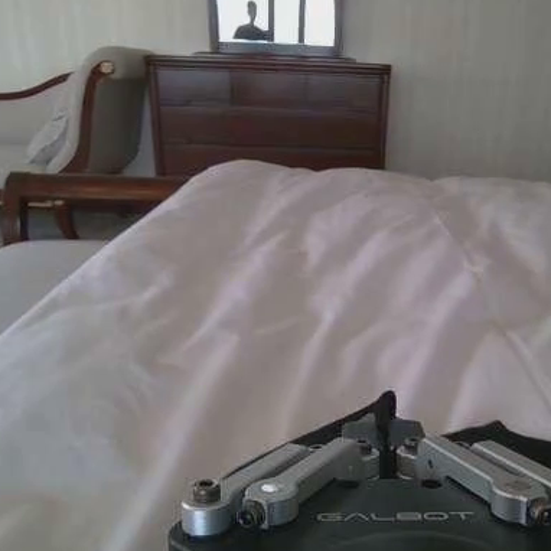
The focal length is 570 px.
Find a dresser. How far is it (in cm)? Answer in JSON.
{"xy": [289, 111], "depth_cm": 276.4}
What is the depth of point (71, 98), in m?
2.51
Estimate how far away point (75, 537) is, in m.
0.30
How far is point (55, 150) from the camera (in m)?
2.63
